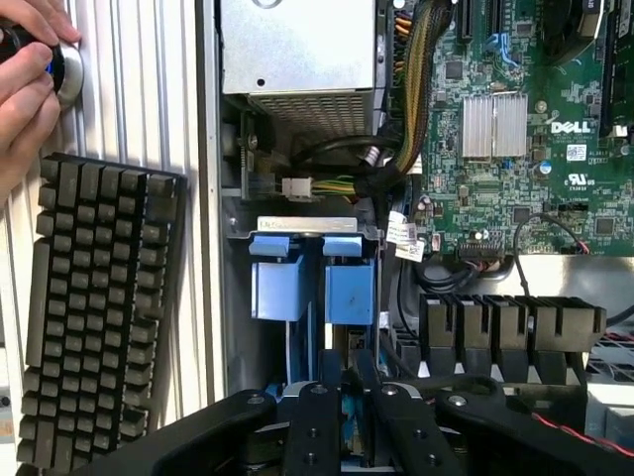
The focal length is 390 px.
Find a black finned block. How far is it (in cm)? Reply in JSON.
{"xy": [510, 333], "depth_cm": 22.7}
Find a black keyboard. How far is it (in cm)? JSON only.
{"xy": [94, 316], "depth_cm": 33.3}
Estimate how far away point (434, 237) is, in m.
0.299
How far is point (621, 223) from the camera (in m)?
0.282
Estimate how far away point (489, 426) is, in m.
0.091
